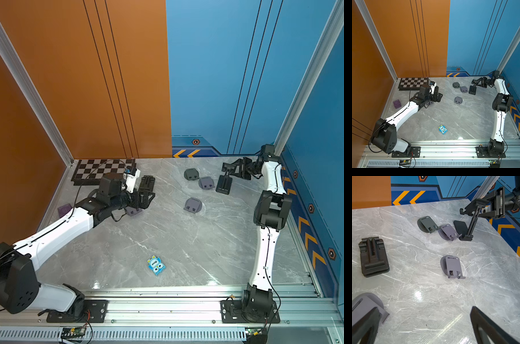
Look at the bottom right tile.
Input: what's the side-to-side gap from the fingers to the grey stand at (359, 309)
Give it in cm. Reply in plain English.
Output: Laterally, the grey stand at (359, 309) lies away from the gripper tips by 14.7cm left.
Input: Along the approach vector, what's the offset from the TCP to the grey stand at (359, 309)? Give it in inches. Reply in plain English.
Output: Measured along the approach axis, the fingertips are short of the grey stand at (359, 309) by 3.0in.
